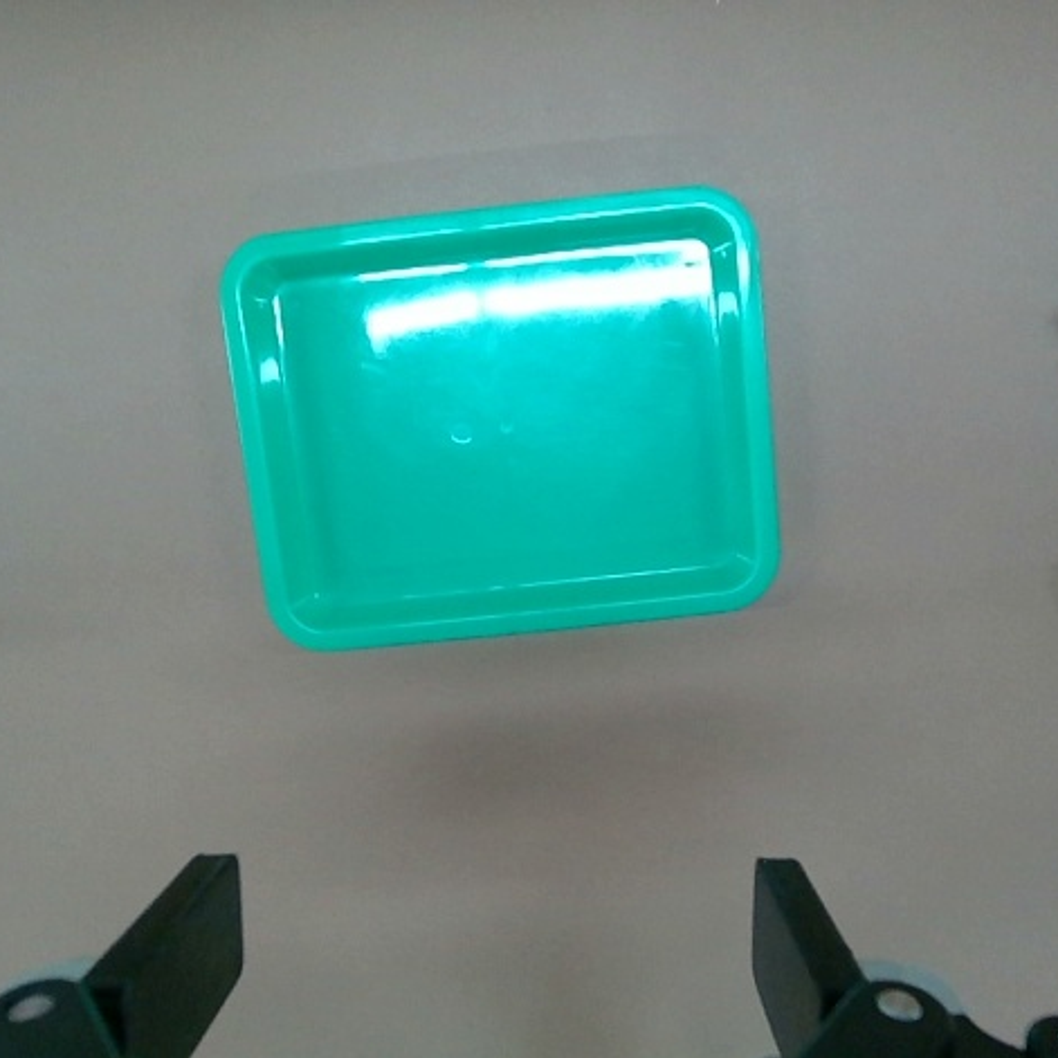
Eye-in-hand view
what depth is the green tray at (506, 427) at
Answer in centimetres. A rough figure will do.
The depth is 57 cm.

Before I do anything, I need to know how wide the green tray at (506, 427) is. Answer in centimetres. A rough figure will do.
Probably around 33 cm.

